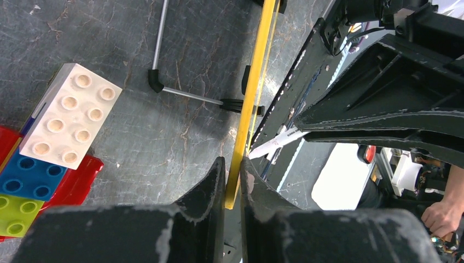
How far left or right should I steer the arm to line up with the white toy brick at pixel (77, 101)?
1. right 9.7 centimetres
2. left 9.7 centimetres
2
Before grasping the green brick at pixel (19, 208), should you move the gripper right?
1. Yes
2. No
2
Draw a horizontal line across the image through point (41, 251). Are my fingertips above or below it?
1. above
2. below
1
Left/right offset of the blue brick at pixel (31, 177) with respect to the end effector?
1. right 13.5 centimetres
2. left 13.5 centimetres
2
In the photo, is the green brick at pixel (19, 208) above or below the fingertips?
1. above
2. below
2
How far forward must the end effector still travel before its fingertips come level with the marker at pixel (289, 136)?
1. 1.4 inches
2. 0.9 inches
1
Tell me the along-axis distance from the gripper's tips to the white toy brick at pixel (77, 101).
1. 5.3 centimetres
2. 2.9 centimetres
2
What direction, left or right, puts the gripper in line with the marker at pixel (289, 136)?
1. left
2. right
2
